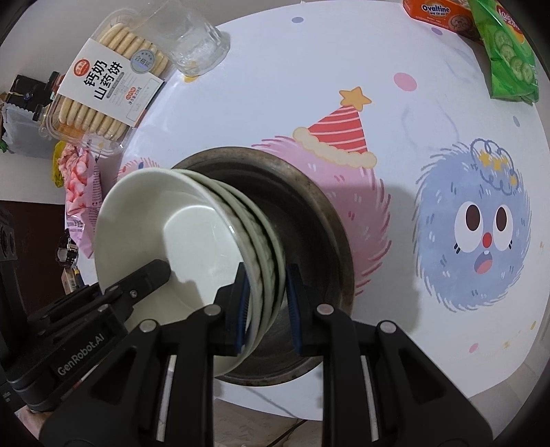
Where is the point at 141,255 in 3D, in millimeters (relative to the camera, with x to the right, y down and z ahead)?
(-90, 28, 130)

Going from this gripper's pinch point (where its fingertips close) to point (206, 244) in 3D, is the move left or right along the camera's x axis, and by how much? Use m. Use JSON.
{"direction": "left", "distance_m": 0.041}

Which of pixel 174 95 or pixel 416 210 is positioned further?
pixel 174 95

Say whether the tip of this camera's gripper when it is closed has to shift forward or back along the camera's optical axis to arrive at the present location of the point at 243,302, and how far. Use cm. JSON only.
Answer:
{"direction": "back", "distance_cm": 4.6}

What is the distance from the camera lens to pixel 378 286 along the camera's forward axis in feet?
0.486

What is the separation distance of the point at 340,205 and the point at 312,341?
0.388 ft

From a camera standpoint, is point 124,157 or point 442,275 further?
point 124,157

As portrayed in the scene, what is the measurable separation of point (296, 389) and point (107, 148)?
0.455 metres

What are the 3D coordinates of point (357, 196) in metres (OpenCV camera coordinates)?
(0.072, -0.016, 0.157)

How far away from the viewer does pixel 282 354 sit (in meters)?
0.135

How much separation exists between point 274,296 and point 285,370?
0.068 m

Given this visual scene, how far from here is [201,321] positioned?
2.69 inches

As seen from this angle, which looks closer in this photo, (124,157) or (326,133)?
(326,133)

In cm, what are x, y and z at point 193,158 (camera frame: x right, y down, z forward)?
(-5.3, -4.3, 14.4)

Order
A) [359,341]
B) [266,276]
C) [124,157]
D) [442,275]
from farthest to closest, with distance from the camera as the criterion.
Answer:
[124,157] > [442,275] > [266,276] > [359,341]

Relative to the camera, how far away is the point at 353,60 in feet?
0.514

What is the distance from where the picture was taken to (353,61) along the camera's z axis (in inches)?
6.18

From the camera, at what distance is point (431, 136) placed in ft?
0.439

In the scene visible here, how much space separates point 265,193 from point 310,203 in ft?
0.132

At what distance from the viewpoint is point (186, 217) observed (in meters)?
0.137

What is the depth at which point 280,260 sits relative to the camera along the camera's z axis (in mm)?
110

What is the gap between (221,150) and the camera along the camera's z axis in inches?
5.34

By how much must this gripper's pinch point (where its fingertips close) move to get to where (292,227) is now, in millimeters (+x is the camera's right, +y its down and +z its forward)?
(17, -29, 21)

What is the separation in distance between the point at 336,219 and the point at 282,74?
16.5 cm

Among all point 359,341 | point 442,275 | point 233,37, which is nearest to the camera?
point 359,341

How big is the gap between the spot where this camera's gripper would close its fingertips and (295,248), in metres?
0.031

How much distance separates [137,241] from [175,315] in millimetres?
59
